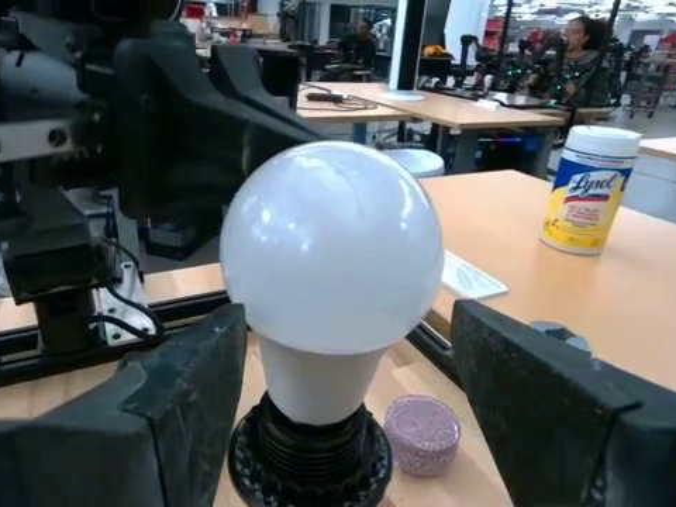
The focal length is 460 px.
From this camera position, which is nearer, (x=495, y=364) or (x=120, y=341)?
(x=495, y=364)

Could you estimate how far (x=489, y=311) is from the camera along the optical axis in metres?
0.10

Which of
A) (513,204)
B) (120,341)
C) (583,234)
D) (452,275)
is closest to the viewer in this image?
(120,341)

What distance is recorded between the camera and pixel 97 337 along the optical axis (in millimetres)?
472

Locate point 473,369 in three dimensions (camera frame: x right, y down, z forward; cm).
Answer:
(2.8, 2.4, 9.8)

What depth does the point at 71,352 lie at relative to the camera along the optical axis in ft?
1.48

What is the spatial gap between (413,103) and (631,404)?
275.2 centimetres

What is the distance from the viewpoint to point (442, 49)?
3717 millimetres

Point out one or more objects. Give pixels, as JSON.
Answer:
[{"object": "socket collar", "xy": [309, 444]}]

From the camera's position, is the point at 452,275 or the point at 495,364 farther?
the point at 452,275

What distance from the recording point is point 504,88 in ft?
11.12

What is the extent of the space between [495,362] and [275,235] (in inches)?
2.38

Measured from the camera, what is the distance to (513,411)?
0.08 m

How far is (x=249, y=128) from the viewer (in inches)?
5.62

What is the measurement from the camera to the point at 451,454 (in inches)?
14.69

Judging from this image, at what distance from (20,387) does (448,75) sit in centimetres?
374.1

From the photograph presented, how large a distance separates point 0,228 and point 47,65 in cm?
6.7

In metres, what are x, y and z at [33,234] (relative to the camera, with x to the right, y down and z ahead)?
(-0.278, -0.017, 0.394)
